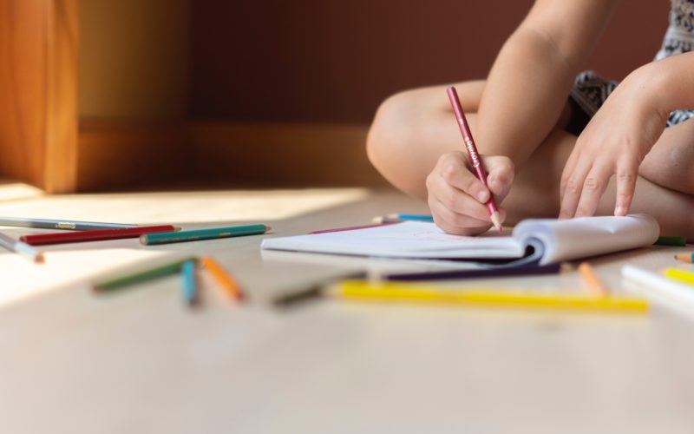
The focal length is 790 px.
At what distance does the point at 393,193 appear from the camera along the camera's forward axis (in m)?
1.69

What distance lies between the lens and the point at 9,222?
83cm

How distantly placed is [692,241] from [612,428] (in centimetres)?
67

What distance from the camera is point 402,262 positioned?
642 millimetres

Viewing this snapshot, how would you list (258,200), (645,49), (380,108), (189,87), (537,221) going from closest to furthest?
(537,221), (380,108), (258,200), (645,49), (189,87)

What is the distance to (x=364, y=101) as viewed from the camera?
79.2 inches

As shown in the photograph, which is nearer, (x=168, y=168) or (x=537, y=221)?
(x=537, y=221)

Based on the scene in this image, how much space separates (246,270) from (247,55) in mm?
1535

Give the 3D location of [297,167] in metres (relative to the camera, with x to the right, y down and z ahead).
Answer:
(-0.12, -0.12, 2.00)

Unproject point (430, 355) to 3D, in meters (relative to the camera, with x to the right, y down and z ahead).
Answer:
(0.04, 0.07, 0.42)

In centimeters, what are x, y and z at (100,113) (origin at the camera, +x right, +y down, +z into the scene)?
(-54, -23, 171)

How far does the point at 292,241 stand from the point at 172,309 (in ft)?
0.72

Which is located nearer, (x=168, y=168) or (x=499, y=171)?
(x=499, y=171)

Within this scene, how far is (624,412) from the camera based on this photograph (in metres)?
0.35

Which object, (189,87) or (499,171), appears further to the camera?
(189,87)

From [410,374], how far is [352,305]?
12 centimetres

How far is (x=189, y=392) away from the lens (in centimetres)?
36

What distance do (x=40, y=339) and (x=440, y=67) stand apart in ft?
5.33

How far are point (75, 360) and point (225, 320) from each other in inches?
3.6

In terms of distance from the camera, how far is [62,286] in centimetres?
56

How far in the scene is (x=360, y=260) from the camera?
0.65m

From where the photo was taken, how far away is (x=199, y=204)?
1257mm

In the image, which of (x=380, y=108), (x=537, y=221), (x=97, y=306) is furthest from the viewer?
(x=380, y=108)
